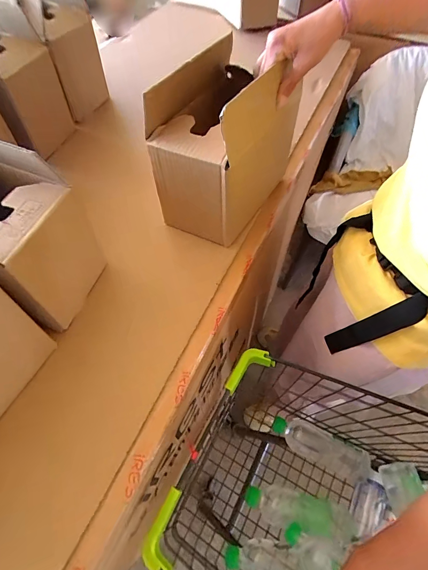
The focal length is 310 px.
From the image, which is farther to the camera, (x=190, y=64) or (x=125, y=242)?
(x=125, y=242)

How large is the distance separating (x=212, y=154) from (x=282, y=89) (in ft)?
0.472

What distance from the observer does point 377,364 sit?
0.462 m

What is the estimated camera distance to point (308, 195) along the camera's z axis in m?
1.019

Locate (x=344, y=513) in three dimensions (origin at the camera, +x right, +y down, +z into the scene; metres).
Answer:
(0.267, 0.467, 0.626)

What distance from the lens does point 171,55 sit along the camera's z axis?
1057 millimetres

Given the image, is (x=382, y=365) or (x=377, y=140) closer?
(x=382, y=365)

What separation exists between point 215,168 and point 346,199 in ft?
2.534

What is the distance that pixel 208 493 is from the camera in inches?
23.70

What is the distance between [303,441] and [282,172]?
554 mm

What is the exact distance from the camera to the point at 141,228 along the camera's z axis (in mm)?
556

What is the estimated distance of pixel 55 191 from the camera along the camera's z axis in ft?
1.223

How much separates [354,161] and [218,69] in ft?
2.604

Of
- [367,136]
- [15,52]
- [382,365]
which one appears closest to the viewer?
[382,365]

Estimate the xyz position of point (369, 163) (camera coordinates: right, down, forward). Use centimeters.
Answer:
(56.0, -43.7, 110.1)

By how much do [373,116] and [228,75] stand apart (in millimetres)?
720

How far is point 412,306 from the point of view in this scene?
1.229ft

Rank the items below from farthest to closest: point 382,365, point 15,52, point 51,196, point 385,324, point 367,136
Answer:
point 367,136, point 15,52, point 382,365, point 385,324, point 51,196

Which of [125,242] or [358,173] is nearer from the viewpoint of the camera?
[125,242]

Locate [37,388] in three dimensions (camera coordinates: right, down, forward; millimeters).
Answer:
(-242, 142, 419)

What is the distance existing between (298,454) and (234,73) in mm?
761

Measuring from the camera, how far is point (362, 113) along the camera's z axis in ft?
3.265

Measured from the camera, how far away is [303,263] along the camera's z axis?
3.888 ft
